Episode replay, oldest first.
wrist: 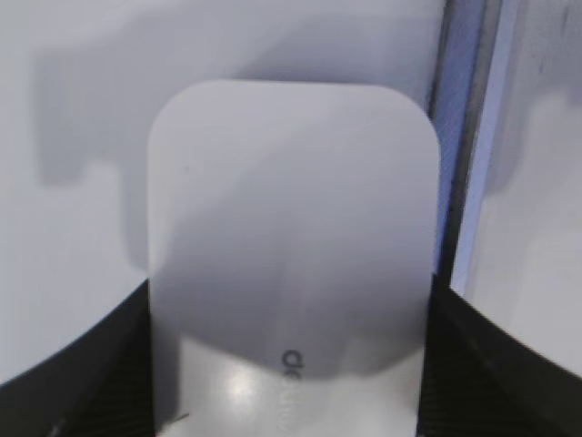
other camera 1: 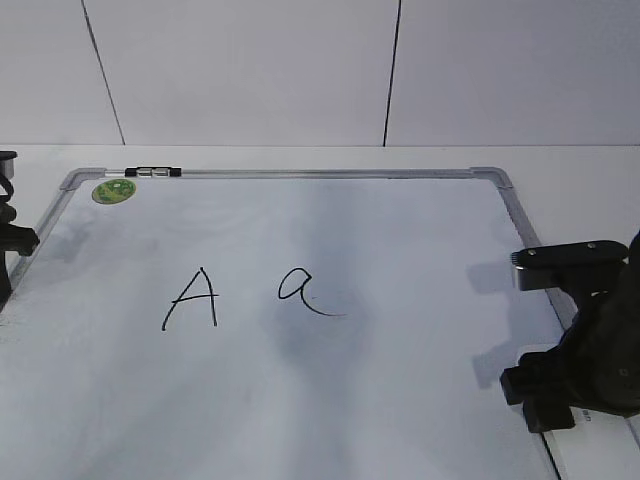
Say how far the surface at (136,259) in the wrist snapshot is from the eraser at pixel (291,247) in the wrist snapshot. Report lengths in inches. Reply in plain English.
A string stretched from the surface at (136,259) in the wrist snapshot to the eraser at pixel (291,247) in the wrist snapshot would measure 2.3 in.
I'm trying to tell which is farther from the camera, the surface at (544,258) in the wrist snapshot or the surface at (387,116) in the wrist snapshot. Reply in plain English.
From the camera's viewpoint, the farther of the surface at (544,258) in the wrist snapshot and the surface at (387,116) in the wrist snapshot is the surface at (544,258) in the wrist snapshot.
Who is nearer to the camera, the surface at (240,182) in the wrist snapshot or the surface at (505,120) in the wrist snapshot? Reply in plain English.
Looking at the surface at (240,182) in the wrist snapshot and the surface at (505,120) in the wrist snapshot, the camera sits closer to the surface at (240,182) in the wrist snapshot.
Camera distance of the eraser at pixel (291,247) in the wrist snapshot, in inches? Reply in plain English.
The range from the camera to the eraser at pixel (291,247) in the wrist snapshot is 3.8 in.
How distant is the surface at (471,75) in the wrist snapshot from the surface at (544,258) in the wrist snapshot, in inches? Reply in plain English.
Measured in 3D, the distance from the surface at (544,258) in the wrist snapshot to the surface at (471,75) in the wrist snapshot is 2.7 in.
